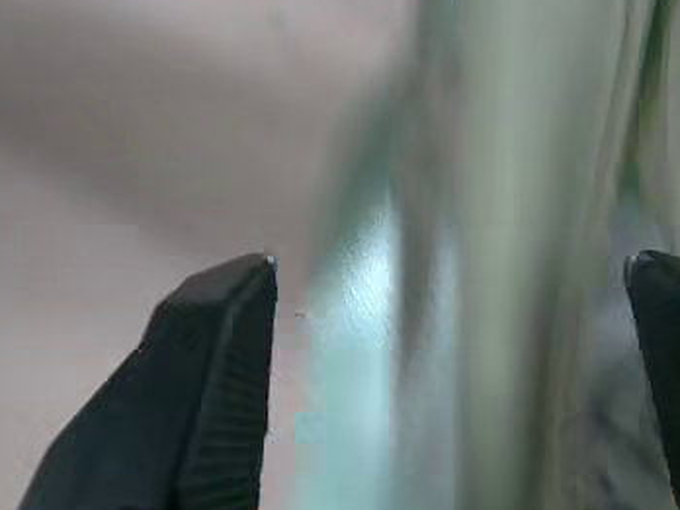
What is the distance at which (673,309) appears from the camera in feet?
0.28

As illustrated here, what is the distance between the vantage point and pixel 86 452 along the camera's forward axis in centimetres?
6.6

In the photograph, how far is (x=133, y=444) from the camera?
66 millimetres

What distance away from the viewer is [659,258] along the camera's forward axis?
0.316 ft

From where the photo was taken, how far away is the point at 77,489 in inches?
2.51
